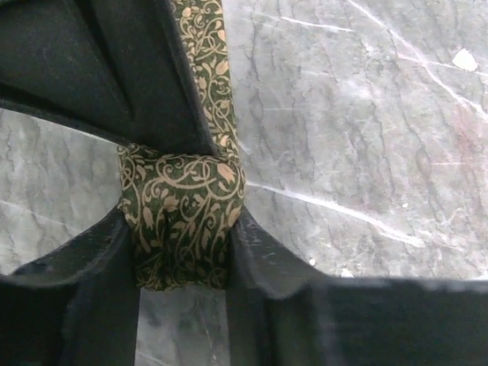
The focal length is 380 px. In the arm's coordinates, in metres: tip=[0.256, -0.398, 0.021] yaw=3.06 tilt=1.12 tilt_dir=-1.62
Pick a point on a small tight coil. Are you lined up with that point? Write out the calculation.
Small tight coil: at (183, 207)
Where the gripper would land if lowered straight down: (189, 201)
Offset right in the picture ~ 0.002 m
Offset up in the picture ~ -0.006 m
Picture right, in the arm's axes = (cos(yaw), sin(yaw)) = (cos(3.06), sin(3.06)) = (-0.997, 0.082)
Picture up, in the arm's axes = (-sin(yaw), cos(yaw)) = (-0.082, -0.997)
Move = offset right * picture right + offset up * picture up = 0.002 * (-0.997, 0.082) + (-0.006) * (-0.082, -0.997) = (-0.002, 0.006) m
New position = tip + move = (0.256, -0.398) + (-0.002, 0.006) = (0.254, -0.392) m
Length of the move = sqrt((-0.002)**2 + 0.006**2) = 0.006 m
Lined up (within 0.02 m)? 0.006 < 0.02, so yes
